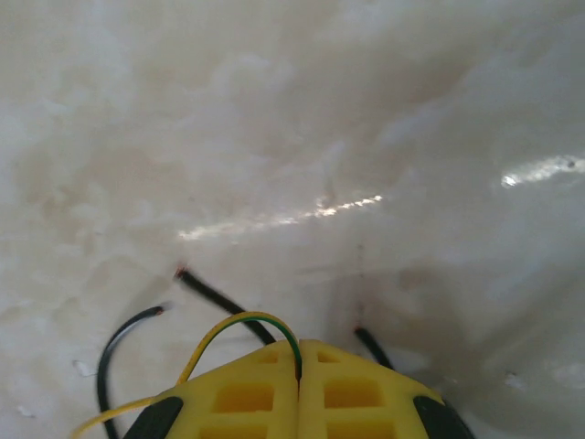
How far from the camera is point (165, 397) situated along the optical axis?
64mm

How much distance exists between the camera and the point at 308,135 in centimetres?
10.0

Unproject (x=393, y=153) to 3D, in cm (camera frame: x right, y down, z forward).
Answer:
(2.6, -1.8, 9.3)

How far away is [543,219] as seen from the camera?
83 millimetres

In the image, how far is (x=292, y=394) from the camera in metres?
0.07

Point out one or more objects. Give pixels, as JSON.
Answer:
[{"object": "yellow-green cable", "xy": [247, 316]}]

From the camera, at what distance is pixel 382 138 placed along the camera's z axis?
93 mm

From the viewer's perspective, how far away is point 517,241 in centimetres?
8.6

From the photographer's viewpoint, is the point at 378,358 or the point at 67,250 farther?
the point at 67,250

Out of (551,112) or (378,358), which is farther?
(378,358)

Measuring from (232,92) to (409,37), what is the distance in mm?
50

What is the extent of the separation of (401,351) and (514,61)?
7.8 centimetres

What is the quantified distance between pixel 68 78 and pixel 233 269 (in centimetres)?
9.1

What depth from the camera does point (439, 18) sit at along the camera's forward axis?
0.278ft

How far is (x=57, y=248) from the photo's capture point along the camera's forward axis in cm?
14.2

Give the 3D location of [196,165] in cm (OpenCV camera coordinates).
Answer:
(-3.1, -1.8, 11.4)

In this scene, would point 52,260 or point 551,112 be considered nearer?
point 551,112

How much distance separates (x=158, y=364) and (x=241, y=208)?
6.9 centimetres
